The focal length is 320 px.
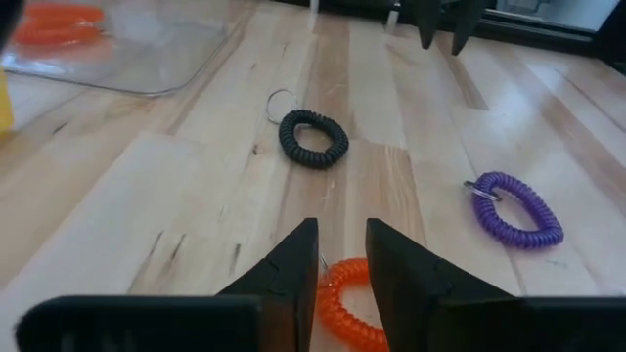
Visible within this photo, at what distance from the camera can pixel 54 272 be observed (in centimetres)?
12.7

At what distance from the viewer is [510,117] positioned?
0.918 ft

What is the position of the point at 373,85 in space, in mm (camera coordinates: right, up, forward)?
(53, 85, 287)

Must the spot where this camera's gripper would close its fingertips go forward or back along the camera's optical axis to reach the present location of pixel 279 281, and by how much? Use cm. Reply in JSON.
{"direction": "back", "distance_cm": 4.6}

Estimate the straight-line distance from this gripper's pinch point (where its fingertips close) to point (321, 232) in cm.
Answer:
5.2

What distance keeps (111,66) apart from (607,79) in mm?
544

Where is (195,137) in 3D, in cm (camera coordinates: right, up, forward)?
(-7.6, 2.6, 20.0)

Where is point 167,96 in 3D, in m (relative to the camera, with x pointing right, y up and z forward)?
(-0.107, 0.060, 0.229)

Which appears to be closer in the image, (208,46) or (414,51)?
(208,46)

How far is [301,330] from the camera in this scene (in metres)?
0.068

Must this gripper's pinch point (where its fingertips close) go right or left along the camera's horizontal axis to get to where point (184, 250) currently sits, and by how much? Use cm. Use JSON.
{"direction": "left", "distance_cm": 6.9}

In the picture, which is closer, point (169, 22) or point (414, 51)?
point (169, 22)

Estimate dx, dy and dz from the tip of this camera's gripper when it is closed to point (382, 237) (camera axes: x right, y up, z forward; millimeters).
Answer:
(9, 3, -20)

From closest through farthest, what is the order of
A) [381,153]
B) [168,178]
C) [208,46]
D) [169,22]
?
1. [168,178]
2. [381,153]
3. [208,46]
4. [169,22]

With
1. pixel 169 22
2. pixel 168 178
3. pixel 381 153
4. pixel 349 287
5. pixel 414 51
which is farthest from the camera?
pixel 414 51

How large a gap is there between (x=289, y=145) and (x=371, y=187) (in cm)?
5.6

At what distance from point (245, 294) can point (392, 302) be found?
4.0cm

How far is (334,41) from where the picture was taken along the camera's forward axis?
35.3cm

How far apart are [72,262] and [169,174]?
0.061 m

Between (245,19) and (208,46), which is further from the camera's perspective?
(245,19)

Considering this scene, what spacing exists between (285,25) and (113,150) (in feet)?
0.852

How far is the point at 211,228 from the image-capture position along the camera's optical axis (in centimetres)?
15.3

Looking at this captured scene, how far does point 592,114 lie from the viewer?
309mm

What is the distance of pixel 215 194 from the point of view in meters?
0.169

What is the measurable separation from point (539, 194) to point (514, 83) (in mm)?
185

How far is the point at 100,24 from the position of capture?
27.9 centimetres

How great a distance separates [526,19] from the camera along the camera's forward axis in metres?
0.468
